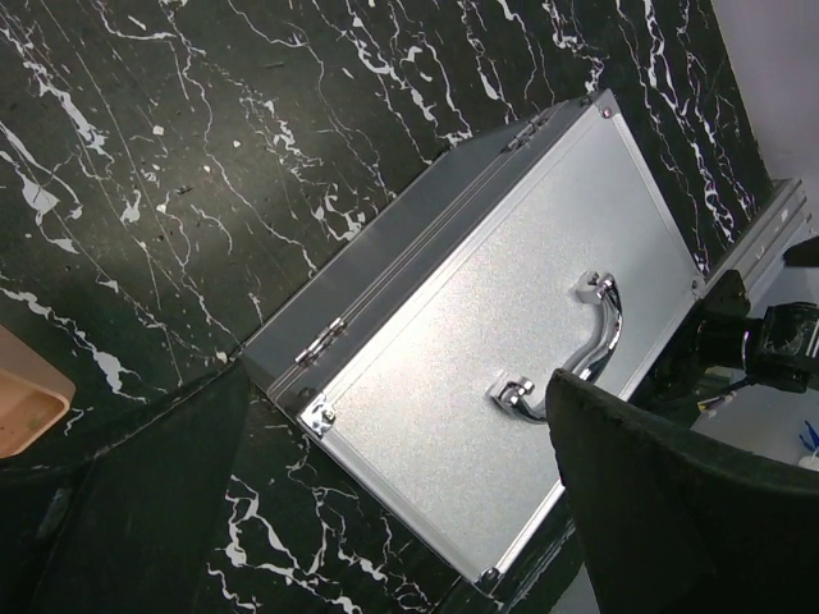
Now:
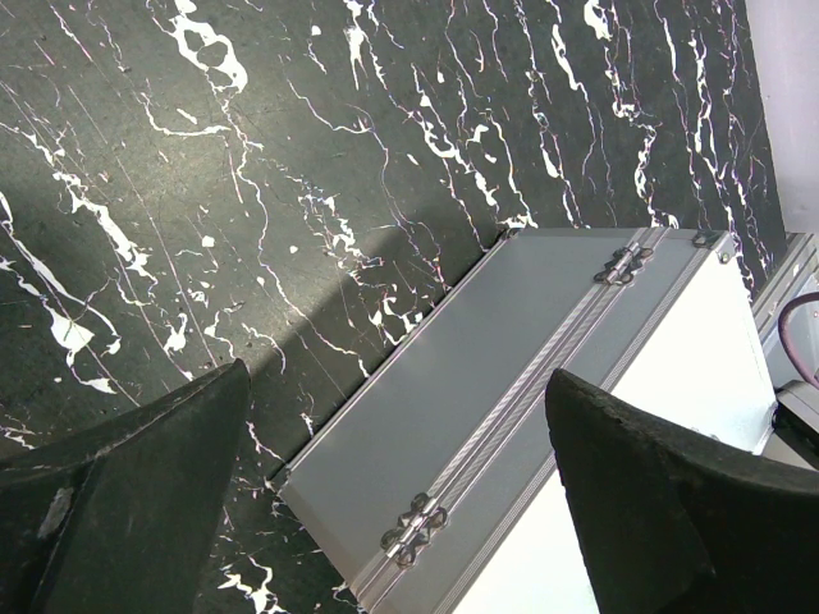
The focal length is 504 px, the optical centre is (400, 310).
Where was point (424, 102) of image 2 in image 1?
[356, 23]
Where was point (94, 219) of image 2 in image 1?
[58, 103]
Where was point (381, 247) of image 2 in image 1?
[321, 149]
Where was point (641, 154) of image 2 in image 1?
[588, 84]
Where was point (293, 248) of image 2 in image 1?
[236, 143]
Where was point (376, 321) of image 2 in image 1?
[319, 216]
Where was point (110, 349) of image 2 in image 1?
[73, 215]
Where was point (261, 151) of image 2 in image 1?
[204, 56]
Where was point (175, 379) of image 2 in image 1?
[131, 246]
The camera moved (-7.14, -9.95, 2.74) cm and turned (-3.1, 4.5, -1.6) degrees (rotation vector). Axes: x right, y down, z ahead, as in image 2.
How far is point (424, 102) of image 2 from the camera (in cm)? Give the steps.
Match in image 1: (356, 23)
Lens distortion: small
Without the rotation = (356, 23) rotated by (3.1, -4.5, 1.6) degrees = (322, -19)
Disparity in y = -19 − 102 = -121 px
Pixels from centre = -19 − 310 = -329 px
Depth = (focal length × move down − pixels from centre × move ahead) / disparity = (504 × (-9.95) − (-329) × 2.74) / (-121) = (-5014.8 − (-901.46)) / (-121) = -4113.34 / (-121) = 34.0 cm
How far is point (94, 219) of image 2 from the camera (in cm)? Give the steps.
Match in image 1: (58, 103)
Lens distortion: small
Without the rotation = (58, 103) rotated by (3.1, -4.5, 1.6) degrees = (-6, 46)
Disparity in y = 46 − 219 = -173 px
Pixels from centre = 46 − 310 = -264 px
Depth = (focal length × move down − pixels from centre × move ahead) / disparity = (504 × (-9.95) − (-264) × 2.74) / (-173) = (-5014.8 − (-723.36)) / (-173) = -4291.44 / (-173) = 24.8 cm
